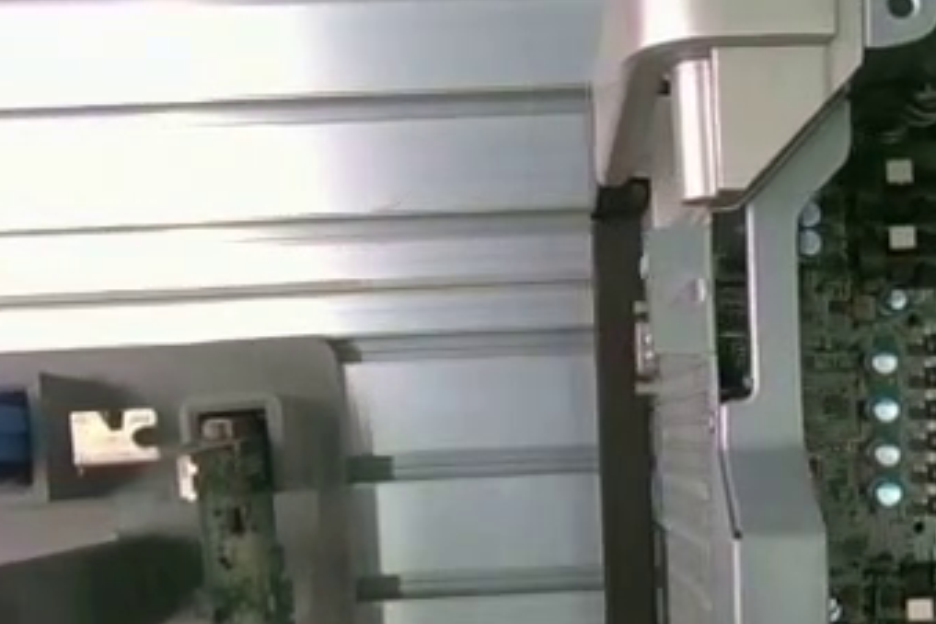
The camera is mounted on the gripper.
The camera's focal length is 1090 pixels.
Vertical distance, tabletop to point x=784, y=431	15.2cm
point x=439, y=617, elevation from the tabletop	0.0cm
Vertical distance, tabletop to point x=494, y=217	0.0cm
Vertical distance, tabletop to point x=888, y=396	1.8cm
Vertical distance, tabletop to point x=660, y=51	16.1cm
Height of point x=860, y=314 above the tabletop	1.9cm
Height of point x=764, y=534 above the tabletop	16.8cm
